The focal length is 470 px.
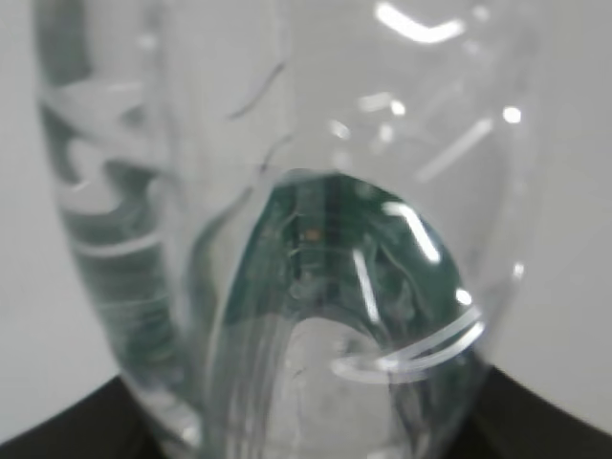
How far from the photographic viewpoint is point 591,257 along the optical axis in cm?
34.1

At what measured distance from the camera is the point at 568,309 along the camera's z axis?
13.38 inches

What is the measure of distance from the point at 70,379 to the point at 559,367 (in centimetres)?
38.5

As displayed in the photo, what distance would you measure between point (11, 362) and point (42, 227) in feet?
0.325

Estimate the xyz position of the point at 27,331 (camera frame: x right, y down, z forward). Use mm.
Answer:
(-203, 86, 342)

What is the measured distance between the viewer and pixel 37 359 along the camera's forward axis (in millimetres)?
353

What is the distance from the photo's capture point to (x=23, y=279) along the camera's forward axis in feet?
1.107

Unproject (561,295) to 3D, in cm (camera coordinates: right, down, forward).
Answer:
(18.2, 5.9, 33.9)

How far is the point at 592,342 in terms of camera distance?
0.339 metres

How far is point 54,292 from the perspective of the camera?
0.375 metres

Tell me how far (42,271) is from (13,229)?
4.7 cm

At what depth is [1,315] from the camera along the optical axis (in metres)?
0.315

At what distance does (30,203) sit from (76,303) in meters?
0.107

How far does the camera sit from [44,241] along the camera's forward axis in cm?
36.2

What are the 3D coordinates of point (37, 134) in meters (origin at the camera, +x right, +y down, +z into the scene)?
(-0.198, -0.057, 0.346)

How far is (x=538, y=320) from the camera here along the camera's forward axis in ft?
1.100
